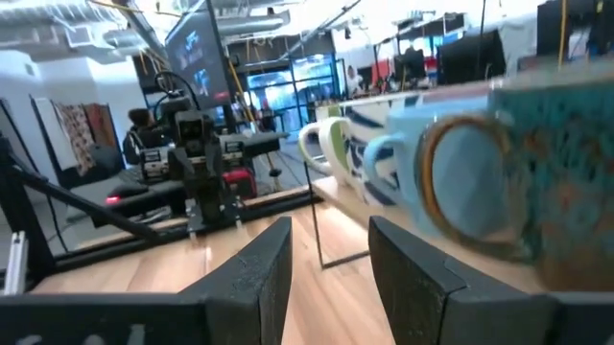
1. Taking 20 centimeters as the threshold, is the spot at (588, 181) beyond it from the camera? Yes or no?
no
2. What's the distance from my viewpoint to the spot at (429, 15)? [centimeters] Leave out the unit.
476.3
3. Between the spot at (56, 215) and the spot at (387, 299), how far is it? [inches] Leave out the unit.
33.4
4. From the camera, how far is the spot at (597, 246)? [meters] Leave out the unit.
0.126
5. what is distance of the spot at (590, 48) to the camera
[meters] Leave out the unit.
2.679
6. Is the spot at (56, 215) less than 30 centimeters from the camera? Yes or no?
no
